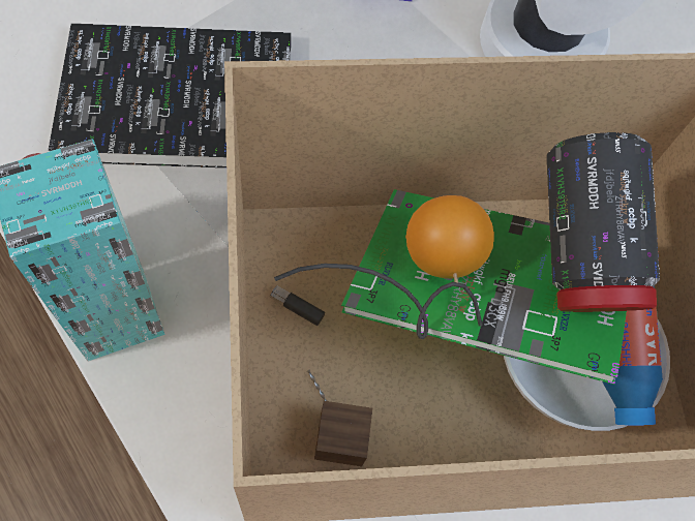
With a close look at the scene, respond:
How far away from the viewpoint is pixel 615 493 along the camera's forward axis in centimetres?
61.2

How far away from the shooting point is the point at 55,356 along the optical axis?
154.7 cm

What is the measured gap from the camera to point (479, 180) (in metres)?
0.740

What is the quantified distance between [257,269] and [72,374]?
37.66 inches

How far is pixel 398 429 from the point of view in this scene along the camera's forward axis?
0.677 m

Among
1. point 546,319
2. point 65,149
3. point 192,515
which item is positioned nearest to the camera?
point 65,149

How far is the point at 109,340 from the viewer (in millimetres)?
659

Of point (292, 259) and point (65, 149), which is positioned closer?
point (65, 149)

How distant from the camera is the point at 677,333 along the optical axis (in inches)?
27.99

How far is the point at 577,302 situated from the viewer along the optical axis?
1.768 feet

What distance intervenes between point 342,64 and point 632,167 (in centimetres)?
21.6

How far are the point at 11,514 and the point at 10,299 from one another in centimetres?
43.4

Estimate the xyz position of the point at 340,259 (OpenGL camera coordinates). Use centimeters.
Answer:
(-0.6, 0.0, -74.0)

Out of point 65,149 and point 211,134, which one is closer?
point 65,149

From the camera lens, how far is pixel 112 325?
0.633 metres

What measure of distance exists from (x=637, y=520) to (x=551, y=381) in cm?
13.4

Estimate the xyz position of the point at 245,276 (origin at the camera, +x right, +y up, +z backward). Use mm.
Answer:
(-96, -15, -724)

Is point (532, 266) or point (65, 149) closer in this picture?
point (65, 149)

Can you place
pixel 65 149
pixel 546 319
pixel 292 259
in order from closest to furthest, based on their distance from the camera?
pixel 65 149
pixel 546 319
pixel 292 259

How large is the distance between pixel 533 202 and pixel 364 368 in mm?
248

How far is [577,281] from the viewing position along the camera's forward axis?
0.538 meters

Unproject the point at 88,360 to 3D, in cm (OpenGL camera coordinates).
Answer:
(-23.0, -8.9, -67.9)

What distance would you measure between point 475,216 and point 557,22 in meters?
0.294
